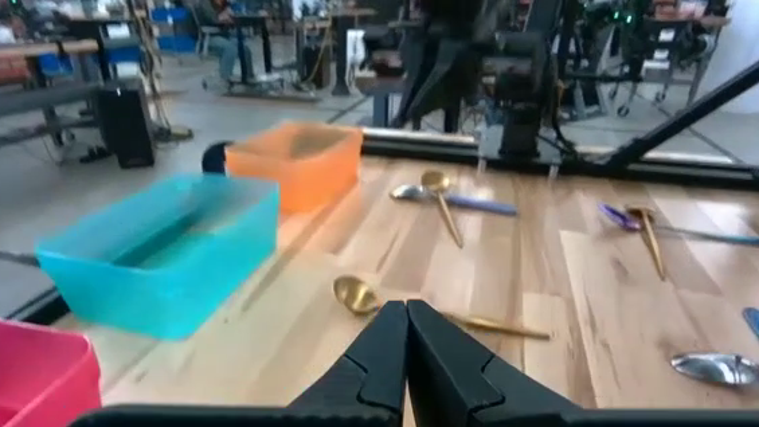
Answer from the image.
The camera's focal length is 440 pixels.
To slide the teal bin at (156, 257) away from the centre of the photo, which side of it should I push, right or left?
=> right
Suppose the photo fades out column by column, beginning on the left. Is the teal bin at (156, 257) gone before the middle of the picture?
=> yes
